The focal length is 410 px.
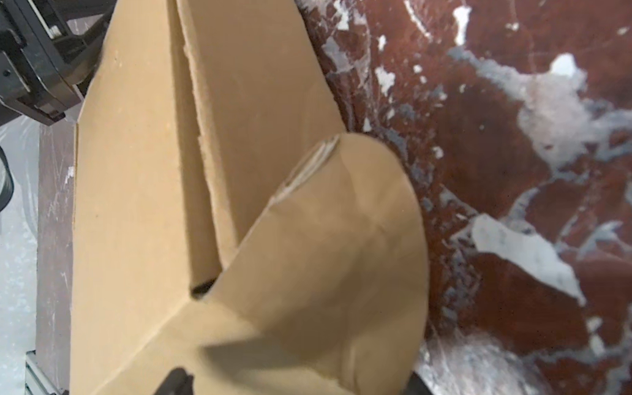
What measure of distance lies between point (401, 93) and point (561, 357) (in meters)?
0.076

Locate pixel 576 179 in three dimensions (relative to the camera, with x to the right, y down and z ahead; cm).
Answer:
(5.8, -0.4, 9.8)

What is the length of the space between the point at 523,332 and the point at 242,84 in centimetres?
9.5

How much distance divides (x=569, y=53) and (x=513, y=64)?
0.041 feet

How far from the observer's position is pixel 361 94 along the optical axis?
142 millimetres

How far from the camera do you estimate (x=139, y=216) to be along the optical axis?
4.82 inches

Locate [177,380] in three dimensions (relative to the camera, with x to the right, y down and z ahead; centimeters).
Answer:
(-3.0, 3.6, 9.1)

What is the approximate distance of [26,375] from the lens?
2.149 feet

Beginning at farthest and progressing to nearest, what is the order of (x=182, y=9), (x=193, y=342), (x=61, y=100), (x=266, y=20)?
(x=61, y=100) → (x=266, y=20) → (x=182, y=9) → (x=193, y=342)

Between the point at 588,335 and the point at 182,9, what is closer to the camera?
the point at 588,335

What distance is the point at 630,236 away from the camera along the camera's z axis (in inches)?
3.62

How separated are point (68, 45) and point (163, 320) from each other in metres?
0.160

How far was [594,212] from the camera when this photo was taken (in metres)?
0.096

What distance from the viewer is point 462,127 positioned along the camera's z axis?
0.117 metres

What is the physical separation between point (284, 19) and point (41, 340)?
24.41 inches

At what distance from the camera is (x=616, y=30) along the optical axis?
0.298 ft

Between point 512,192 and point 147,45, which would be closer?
point 512,192

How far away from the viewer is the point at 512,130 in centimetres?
10.7

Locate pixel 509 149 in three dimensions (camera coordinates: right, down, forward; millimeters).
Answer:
(49, -12, 108)

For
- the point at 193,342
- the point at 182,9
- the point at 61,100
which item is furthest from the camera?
the point at 61,100

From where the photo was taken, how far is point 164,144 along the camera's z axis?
0.369 feet

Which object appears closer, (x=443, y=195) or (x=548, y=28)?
(x=548, y=28)

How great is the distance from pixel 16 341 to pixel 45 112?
611 mm
